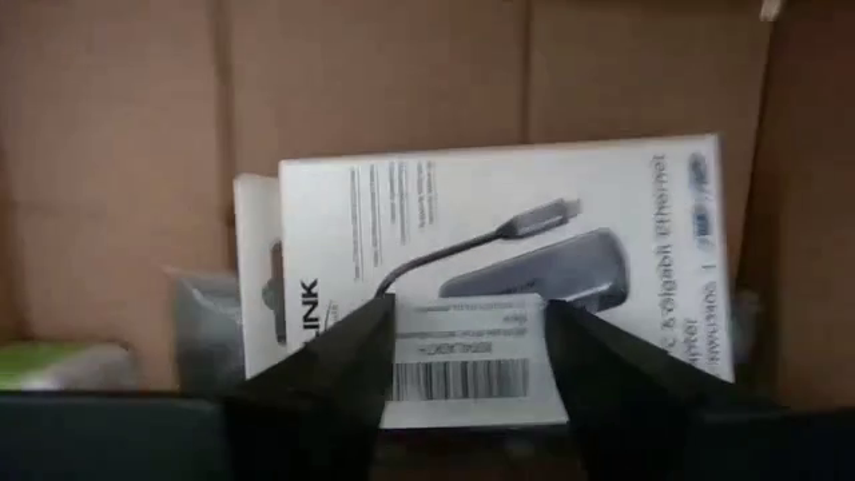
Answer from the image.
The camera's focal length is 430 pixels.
**Question:** Left/right offset of the white retail package @ x=536, y=241 with respect to the end effector in centimeters? Positive means right.
**Answer:** 1.7

**Question:** remaining gripper advance to the white retail package @ x=536, y=241 in centimeters?
**Answer:** 0.9

